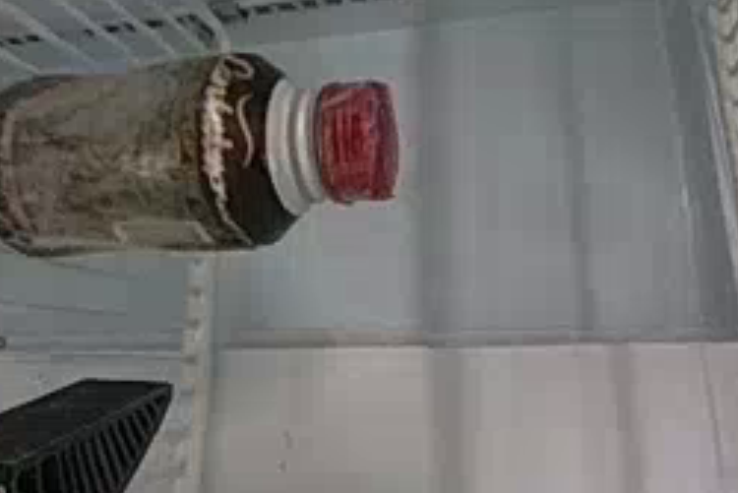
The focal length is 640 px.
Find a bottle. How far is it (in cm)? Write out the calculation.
Location: (178, 154)
Edges: (174, 63), (193, 248)
Apparent size = sqrt((193 - 174)^2 + (248 - 63)^2) = 186 px
Physical size ≈ 5.7 cm
Distance from the camera = focal length * physical size / apparent size = 640 * 5.7 / 186 = 19.6 cm
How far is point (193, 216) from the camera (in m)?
0.18
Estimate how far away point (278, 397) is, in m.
0.32
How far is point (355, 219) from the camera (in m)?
0.35
